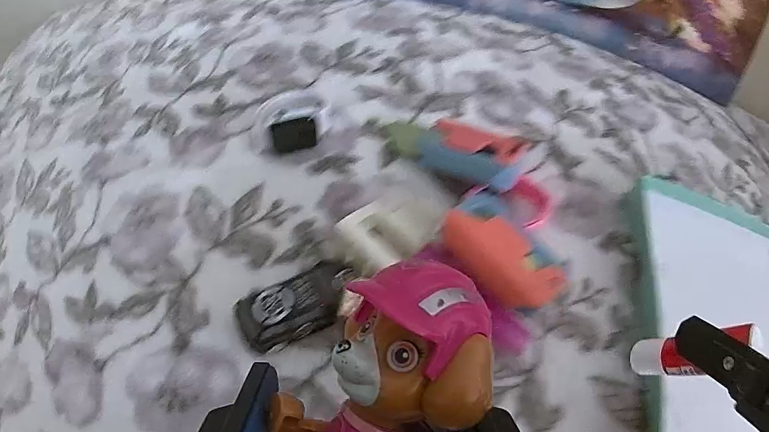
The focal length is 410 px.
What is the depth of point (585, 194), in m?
0.272
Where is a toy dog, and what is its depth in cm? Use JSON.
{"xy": [413, 359], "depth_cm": 8.5}
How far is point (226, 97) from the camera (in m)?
0.319
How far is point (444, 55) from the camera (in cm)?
34.4
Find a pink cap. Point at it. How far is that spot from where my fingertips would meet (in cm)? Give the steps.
Where the fingertips would meet: pixel (353, 374), depth ≈ 13.1 cm
Pink cap: pixel (427, 296), depth ≈ 8.8 cm
Forward = object depth − fingertip depth = 8.8 − 13.1 = -4.3 cm
Right of the fingertips ≈ 1.6 cm
Down from the fingertips ≈ -2.9 cm
Straight-line distance = √(forward² + right² + down²) = √((-4.3)² + 1.6² + (-2.9)²) = 5.4 cm
